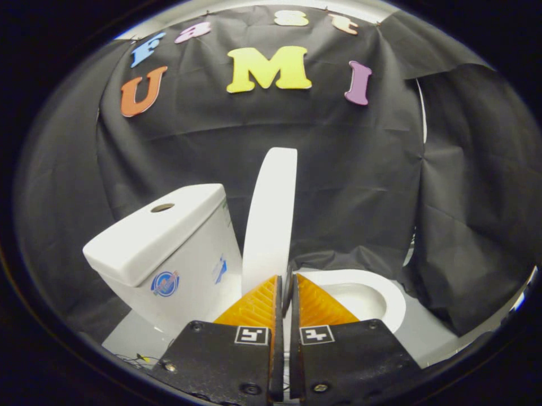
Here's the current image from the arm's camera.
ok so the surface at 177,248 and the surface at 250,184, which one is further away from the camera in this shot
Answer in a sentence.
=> Depth comparison of the surface at 177,248 and the surface at 250,184: the farther is the surface at 250,184.
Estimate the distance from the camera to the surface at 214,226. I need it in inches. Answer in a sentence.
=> As far as I can tell, the surface at 214,226 is 15.2 in from the camera.
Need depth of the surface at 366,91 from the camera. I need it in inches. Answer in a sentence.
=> The range from the camera to the surface at 366,91 is 26.2 in.
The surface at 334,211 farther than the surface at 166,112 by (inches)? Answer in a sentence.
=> From the viewpoint, the surface at 334,211 is farther than the surface at 166,112 by approximately 13.1 in.
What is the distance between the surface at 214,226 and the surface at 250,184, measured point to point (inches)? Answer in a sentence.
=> The surface at 214,226 and the surface at 250,184 sit about 23.1 in from each other.
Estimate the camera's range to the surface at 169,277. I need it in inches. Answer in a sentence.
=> The z-distance from the camera to the surface at 169,277 is 7.7 in.
